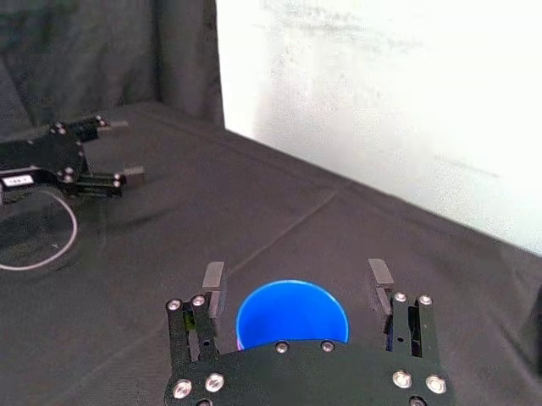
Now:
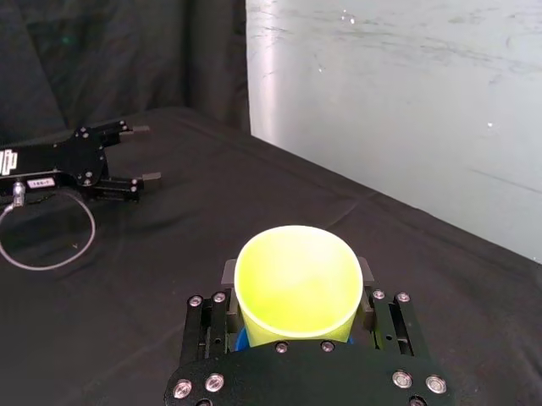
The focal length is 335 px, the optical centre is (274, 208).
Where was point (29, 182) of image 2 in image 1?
[5, 180]
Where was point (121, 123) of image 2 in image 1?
[98, 118]
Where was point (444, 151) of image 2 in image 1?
[413, 141]
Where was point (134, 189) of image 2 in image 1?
[117, 184]
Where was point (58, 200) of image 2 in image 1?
[33, 199]
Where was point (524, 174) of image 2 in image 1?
[486, 160]
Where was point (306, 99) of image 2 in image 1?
[279, 93]
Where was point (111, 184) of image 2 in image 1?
[93, 180]
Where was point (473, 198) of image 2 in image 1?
[441, 184]
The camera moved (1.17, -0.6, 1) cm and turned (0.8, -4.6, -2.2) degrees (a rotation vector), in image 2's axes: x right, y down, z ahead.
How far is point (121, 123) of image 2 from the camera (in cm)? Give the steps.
Match in image 1: (98, 118)
Lens distortion: small
Corrected for the turn = (98, 118) rotated by (-0.8, 4.6, 2.2) degrees = (135, 120)
Disparity in x = 135 − 121 = 14 px
Pixels from centre = 135 − 274 = -139 px
Depth = (focal length × move right − pixels from centre × move ahead) ÷ disparity = (335 × 1.17 − (-139) × 1) ÷ 14 = (391.95 − (-139)) ÷ 14 = 530.95 ÷ 14 = 37.9 cm
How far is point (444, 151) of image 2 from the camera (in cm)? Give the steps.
Match in image 1: (413, 141)
Lens distortion: small
Corrected for the turn = (413, 141) rotated by (-0.8, 4.6, 2.2) degrees = (448, 149)
Disparity in x = 448 − 444 = 4 px, too small to triangulate
Depth ≈ 64.3 cm
